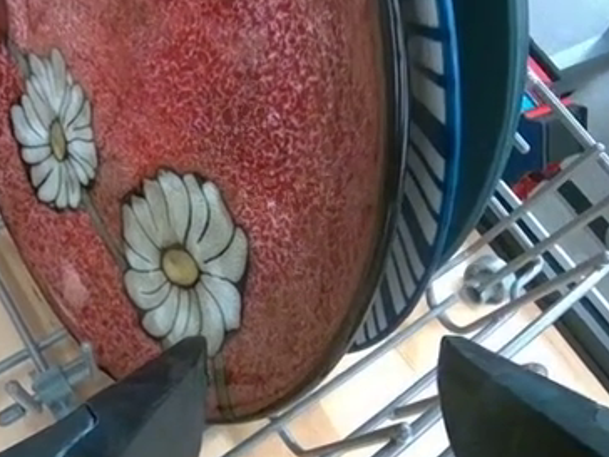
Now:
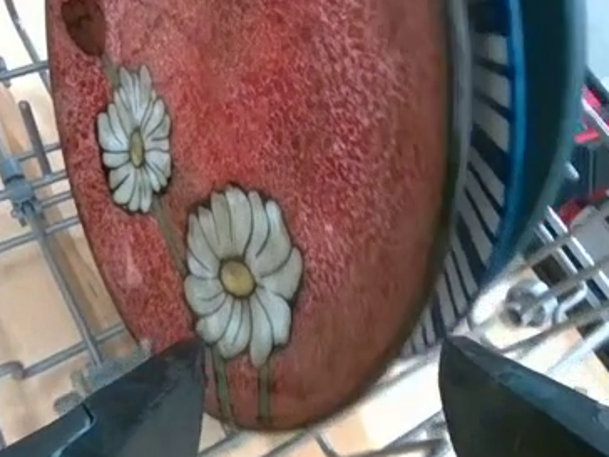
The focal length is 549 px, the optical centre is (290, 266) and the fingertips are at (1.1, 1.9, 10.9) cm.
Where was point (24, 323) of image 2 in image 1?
out of view
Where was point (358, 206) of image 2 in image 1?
[300, 177]
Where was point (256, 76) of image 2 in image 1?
[178, 49]
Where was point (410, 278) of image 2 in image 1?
[362, 245]
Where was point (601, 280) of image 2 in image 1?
[557, 253]
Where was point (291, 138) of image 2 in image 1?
[222, 112]
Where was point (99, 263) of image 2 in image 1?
[30, 267]
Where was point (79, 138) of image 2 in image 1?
out of view
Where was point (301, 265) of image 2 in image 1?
[247, 245]
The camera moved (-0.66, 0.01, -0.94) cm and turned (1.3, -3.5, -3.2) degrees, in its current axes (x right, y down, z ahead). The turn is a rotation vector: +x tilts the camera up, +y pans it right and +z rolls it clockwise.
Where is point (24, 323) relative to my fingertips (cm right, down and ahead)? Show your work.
Same point in image 1: out of view, so can't triangulate
Estimated depth: about 25.0 cm
Right of the camera = (x - centre x) * depth / focal length = (24 - 290) * 25.0 / 549 = -12.1 cm
Down from the camera = (y - centre y) * depth / focal length = (323 - 266) * 25.0 / 549 = 2.6 cm
Offset = (right, down, depth) - fingertips = (-12.1, 2.6, 25.0) - (1.1, 1.9, 10.9) = (-13.2, 0.7, 14.1) cm
Would closing now pinch that exact spot? no
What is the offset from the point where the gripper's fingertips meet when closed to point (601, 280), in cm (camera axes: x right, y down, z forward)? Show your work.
Same point in image 1: (557, 253)
Lens distortion: small
Without the rotation = (557, 253) rotated by (-1.3, 3.5, 3.2) degrees = (600, 282)
Parallax in y = 282 - 280 = 2 px, too small to triangulate
Estimated depth: about 29.9 cm
Right of the camera: about 17.1 cm
Down from the camera: about 0.8 cm
Offset = (right, down, depth) - fingertips = (17.1, 0.8, 29.9) - (1.1, 1.9, 10.9) = (16.0, -1.1, 19.0) cm
Would closing now pinch that exact spot? no
